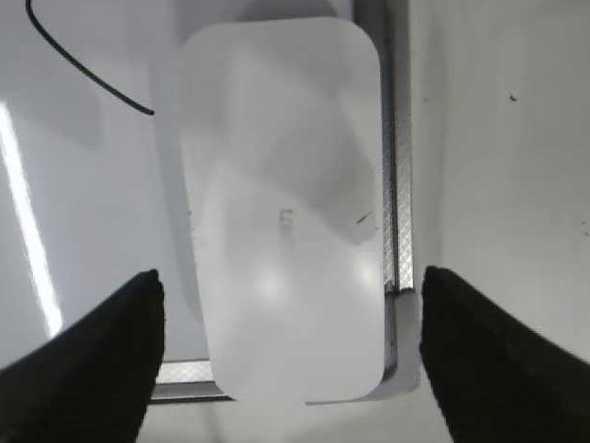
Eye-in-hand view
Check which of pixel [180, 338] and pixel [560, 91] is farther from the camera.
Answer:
pixel [180, 338]
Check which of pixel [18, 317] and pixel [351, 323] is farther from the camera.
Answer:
pixel [18, 317]
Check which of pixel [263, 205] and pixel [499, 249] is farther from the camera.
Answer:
pixel [499, 249]
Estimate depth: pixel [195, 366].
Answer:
0.201 meters
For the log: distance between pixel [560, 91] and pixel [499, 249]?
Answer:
0.065 meters
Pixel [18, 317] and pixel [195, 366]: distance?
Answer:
0.077 meters
